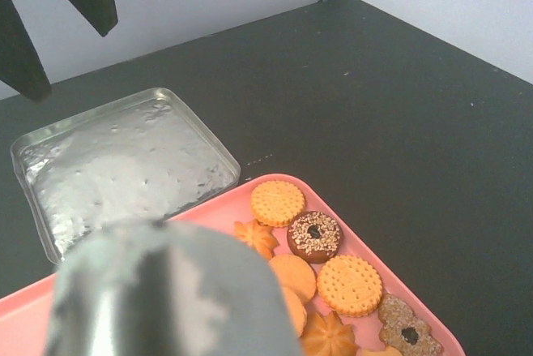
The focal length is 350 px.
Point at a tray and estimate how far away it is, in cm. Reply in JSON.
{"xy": [128, 161], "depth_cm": 35.9}
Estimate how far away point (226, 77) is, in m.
0.459
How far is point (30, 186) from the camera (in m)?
0.340
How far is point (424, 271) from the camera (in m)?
0.280
